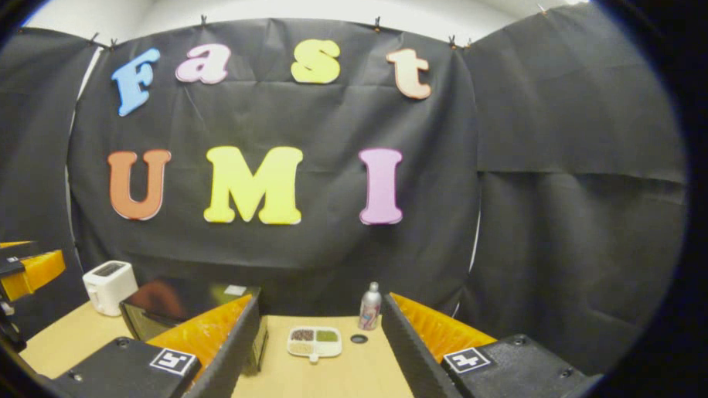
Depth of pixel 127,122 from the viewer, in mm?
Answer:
562 mm, roughly.
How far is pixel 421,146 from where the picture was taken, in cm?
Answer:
Looks like 86.4 cm.
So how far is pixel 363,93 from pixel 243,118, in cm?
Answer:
Estimated: 44.5 cm.
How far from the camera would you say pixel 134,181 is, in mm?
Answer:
About 602 mm from the camera.
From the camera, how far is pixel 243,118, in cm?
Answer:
Around 75.6 cm.
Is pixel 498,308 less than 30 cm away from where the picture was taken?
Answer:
no
